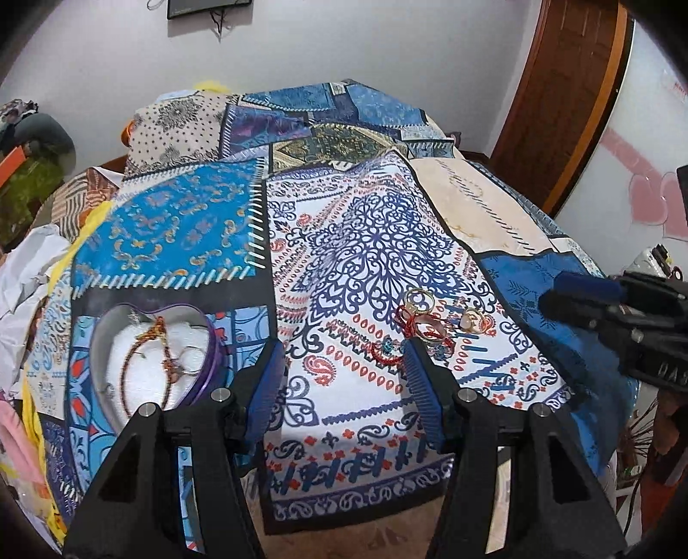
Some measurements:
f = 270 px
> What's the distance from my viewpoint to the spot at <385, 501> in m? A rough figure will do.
0.08 meters
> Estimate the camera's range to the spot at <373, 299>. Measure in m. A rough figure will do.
0.16 meters
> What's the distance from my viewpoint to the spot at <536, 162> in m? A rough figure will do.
1.35 meters
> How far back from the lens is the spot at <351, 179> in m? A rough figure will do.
0.28 meters
